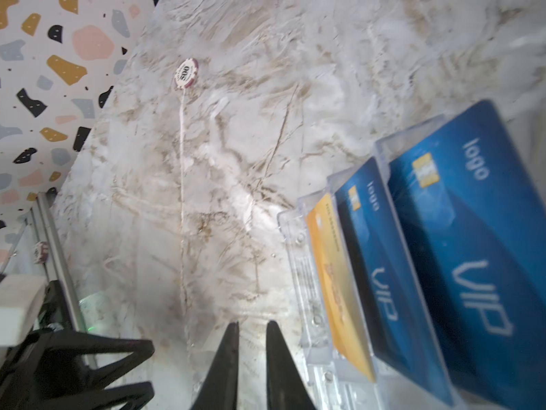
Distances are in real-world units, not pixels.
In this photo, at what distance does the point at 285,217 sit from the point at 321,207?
2.90 inches

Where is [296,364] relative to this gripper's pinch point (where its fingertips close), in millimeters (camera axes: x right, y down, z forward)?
(28, 70, 94)

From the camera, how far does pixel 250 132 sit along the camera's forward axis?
0.243m

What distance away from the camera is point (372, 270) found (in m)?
0.114

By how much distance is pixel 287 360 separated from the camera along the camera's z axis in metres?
0.073

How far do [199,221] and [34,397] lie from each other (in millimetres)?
173

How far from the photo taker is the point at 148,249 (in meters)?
0.283

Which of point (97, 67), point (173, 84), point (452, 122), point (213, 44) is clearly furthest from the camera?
point (97, 67)

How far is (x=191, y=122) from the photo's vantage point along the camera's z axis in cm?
28.3

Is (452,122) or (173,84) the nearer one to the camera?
(452,122)

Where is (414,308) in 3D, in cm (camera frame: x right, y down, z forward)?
(5.2, 3.6, 9.1)

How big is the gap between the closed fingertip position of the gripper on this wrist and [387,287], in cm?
6.2

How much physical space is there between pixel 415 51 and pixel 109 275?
1.375 feet

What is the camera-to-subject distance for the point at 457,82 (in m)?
0.174

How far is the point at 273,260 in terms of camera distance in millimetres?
210

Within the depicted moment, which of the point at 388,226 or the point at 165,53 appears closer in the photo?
the point at 388,226

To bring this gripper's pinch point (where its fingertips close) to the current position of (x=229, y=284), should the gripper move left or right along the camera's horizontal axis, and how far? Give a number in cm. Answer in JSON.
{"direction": "left", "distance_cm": 3.5}

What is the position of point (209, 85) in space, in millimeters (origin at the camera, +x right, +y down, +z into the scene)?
(-81, -139, 280)

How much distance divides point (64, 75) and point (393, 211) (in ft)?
1.824

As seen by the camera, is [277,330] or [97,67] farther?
[97,67]

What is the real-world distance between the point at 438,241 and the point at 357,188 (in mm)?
38

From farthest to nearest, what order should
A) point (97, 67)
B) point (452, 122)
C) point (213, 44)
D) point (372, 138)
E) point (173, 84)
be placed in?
point (97, 67), point (173, 84), point (213, 44), point (372, 138), point (452, 122)

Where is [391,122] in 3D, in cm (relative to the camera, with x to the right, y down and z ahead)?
(9.2, -6.0, 18.7)

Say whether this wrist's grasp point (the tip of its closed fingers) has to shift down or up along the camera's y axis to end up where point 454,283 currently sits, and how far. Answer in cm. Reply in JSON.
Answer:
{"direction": "up", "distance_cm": 2.4}

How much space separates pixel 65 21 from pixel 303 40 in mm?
407

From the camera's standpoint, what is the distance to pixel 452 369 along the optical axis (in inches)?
3.63

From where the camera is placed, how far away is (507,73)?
0.537 ft
